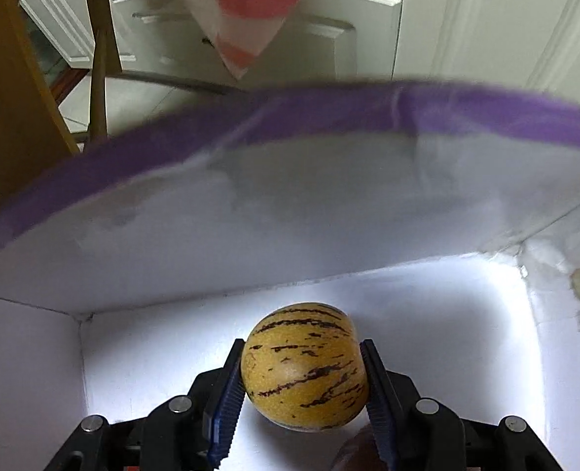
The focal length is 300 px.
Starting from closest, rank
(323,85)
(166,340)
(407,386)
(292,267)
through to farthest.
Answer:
1. (323,85)
2. (407,386)
3. (292,267)
4. (166,340)

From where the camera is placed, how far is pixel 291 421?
0.080 meters

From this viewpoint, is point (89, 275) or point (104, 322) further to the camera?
point (104, 322)

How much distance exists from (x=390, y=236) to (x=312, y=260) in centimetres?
3.4

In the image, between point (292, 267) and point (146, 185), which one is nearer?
point (146, 185)

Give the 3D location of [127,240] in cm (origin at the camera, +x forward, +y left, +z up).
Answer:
(9.0, 5.3, 0.0)

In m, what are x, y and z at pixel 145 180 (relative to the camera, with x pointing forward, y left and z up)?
(0.067, 0.035, 0.014)

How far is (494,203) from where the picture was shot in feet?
0.292

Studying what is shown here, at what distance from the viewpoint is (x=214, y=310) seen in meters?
0.153

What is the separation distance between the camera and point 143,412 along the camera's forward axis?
0.137 metres

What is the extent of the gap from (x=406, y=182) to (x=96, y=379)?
198mm

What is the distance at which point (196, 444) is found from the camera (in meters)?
0.057

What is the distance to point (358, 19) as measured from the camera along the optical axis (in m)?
0.358

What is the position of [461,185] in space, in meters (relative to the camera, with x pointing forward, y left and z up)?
(0.079, -0.050, 0.016)

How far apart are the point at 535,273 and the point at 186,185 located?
0.173 m

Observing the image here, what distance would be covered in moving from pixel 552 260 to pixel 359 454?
134mm

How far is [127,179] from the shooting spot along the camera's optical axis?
2.58 inches

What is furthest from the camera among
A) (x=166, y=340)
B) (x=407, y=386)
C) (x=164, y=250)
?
(x=166, y=340)

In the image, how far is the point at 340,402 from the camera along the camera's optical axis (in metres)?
0.079

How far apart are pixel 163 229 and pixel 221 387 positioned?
50 millimetres

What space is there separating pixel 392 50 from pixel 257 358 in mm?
463

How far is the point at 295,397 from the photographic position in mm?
79
